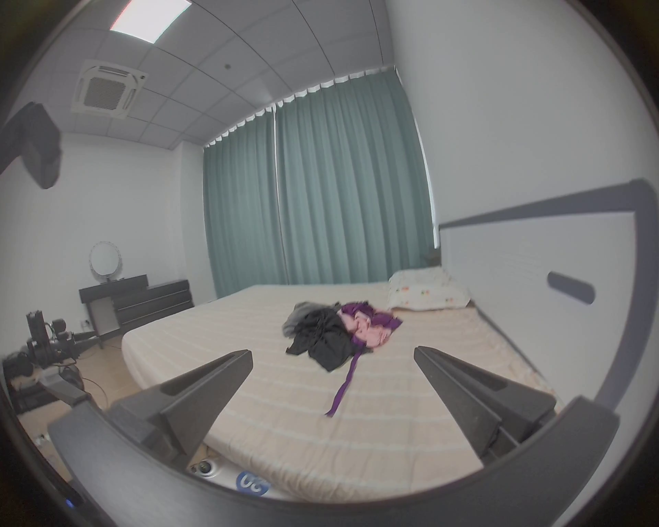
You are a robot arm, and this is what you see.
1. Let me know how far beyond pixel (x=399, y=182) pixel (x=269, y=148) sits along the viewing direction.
0.41 m
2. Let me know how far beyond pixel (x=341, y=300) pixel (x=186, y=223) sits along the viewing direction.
1.17 m
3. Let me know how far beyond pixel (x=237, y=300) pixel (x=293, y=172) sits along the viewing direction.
0.56 m
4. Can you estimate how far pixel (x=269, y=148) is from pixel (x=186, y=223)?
1.77 m
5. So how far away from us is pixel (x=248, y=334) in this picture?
0.80 m
